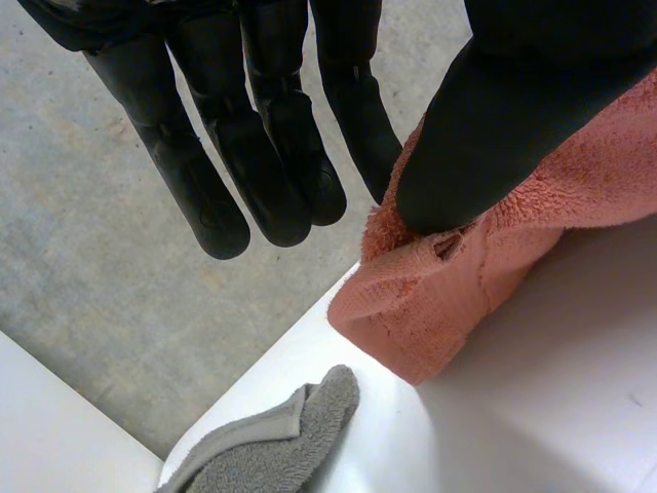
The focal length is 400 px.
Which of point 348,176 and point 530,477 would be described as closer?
point 530,477

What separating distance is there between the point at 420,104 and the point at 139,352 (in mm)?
629

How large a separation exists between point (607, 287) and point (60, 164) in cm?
67.3

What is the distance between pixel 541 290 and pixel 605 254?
0.160 feet

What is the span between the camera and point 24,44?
560 mm

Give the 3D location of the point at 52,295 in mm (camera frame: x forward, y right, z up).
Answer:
(591, -409, -67)

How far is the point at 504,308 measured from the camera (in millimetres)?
315

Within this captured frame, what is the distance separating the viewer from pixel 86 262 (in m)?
0.599

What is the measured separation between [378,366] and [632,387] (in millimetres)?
213

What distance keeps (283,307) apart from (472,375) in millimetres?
432

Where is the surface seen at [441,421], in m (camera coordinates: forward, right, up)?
(0.272, 0.076, -0.117)

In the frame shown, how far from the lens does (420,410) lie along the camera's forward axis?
0.296 metres

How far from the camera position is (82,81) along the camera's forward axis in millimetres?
581

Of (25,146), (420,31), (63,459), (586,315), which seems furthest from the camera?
(420,31)

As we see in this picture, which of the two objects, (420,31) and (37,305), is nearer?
(37,305)

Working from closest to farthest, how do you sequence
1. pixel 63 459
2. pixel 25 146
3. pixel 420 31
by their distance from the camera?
pixel 63 459 < pixel 25 146 < pixel 420 31

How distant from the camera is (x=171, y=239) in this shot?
62.7 cm

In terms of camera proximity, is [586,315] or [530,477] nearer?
[530,477]

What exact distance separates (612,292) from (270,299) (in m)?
0.504

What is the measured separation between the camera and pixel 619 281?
25.8 cm

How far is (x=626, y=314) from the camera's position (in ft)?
0.775

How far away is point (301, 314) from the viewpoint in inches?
27.03

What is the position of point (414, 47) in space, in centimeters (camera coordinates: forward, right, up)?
(70.6, 14.9, 35.7)
